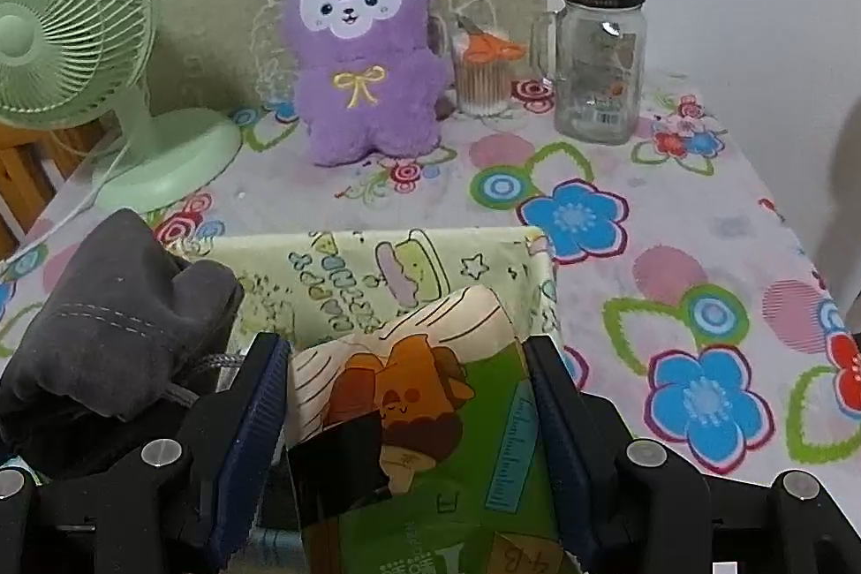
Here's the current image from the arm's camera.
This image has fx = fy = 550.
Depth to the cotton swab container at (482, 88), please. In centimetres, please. The depth is 50.0 cm.
